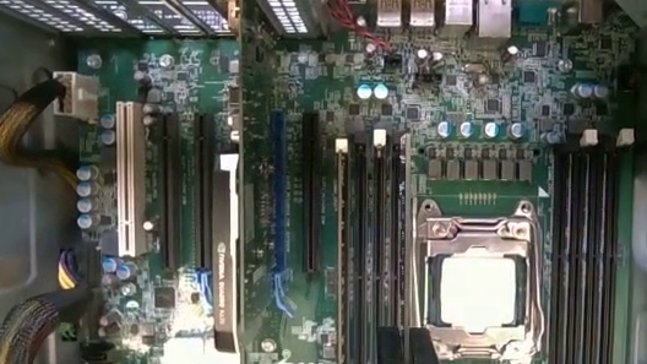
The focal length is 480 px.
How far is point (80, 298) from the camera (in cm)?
22.6
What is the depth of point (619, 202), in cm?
27.9
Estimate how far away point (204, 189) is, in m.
0.274
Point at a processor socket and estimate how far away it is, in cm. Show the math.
Pixel: (478, 267)
Endpoints: (479, 218), (479, 357)
Size in the image = 357 - 218 = 139 px
Actual size ≈ 8.1 cm
Distance from the camera = focal length * actual size / size in the image = 480 * 8.1 / 139 = 28.0 cm
